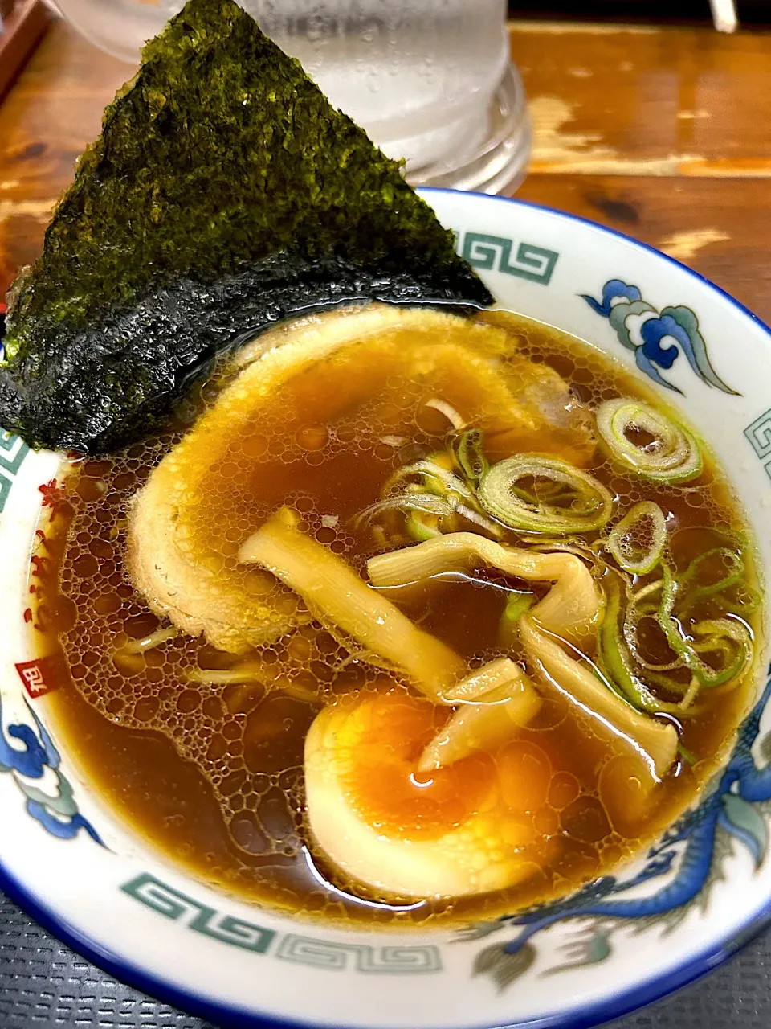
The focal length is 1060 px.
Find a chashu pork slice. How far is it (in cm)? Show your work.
Position in the image: (255, 386)
Edge pixels: (136, 580), (498, 328)
Size in pixels = √((498 − 136)² + (580 − 328)²) = 441 px
True size ≈ 10.9 cm
Distance = focal length × true size ÷ size in pixels = 1060 × 10.9 ÷ 441 = 26.2 cm
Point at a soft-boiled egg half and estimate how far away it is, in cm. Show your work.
Position in the image: (414, 805)
Edge pixels: (305, 753), (533, 854)
Size in pixels = √((533 − 305)² + (854 − 753)²) = 249 px
True size ≈ 4.7 cm
Distance = focal length × true size ÷ size in pixels = 1060 × 4.7 ÷ 249 = 20.0 cm
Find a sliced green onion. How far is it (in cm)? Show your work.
Position in the image: (539, 510)
Edge pixels: (479, 485), (612, 508)
Size in pixels = √((612 − 479)² + (508 − 485)²) = 135 px
True size ≈ 3.1 cm
Distance = focal length × true size ÷ size in pixels = 1060 × 3.1 ÷ 135 = 24.3 cm
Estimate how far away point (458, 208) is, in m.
0.275
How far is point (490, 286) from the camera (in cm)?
28.3
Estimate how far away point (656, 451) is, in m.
0.253
